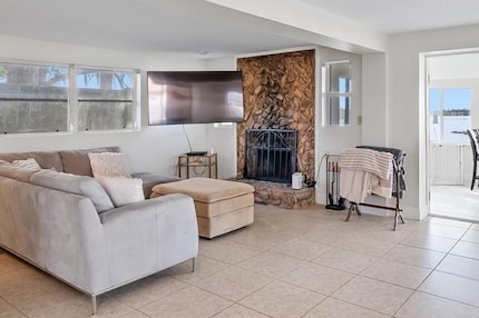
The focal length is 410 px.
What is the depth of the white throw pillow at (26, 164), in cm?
435.0
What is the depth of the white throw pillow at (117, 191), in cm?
307.4
